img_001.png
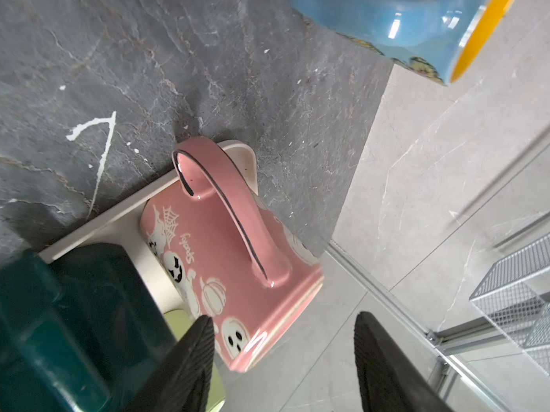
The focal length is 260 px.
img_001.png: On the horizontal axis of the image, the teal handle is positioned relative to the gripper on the left.
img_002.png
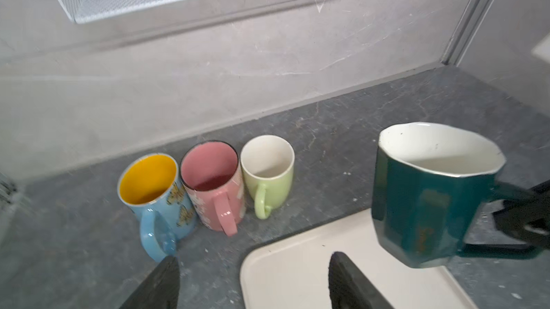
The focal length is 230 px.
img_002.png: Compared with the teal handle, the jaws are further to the left in the image.
